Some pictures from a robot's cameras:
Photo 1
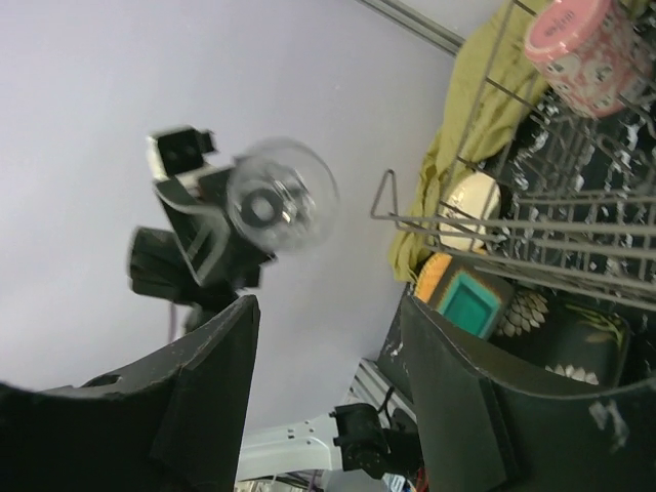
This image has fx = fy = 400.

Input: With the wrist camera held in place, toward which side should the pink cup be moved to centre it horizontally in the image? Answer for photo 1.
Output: left
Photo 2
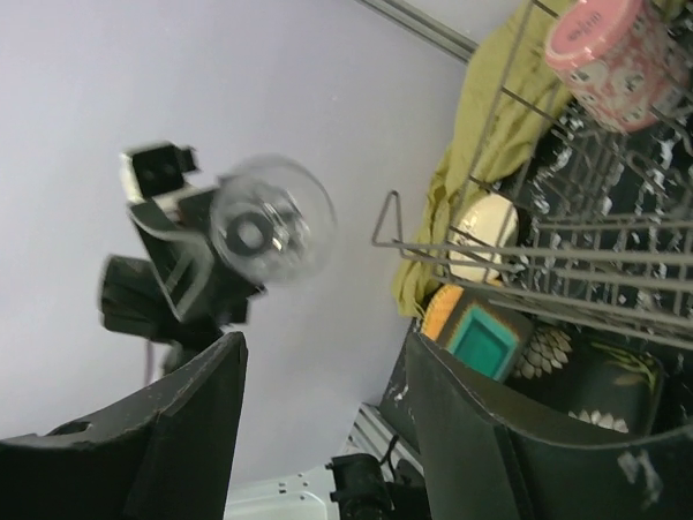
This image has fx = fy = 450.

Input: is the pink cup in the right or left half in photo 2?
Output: right
